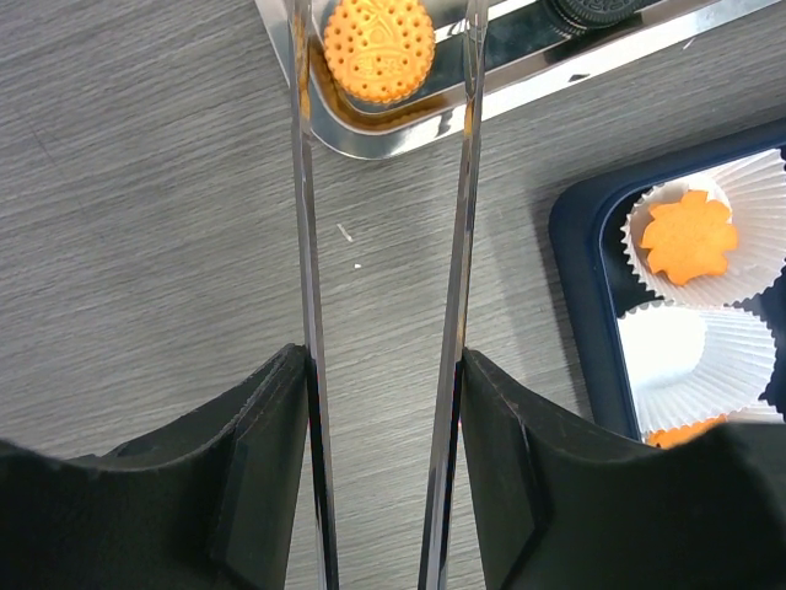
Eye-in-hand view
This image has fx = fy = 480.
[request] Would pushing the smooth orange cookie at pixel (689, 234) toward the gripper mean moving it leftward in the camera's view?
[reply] Yes
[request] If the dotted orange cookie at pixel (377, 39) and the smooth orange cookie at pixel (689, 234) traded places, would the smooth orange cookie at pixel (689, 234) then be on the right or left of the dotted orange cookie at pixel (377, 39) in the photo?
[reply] Left
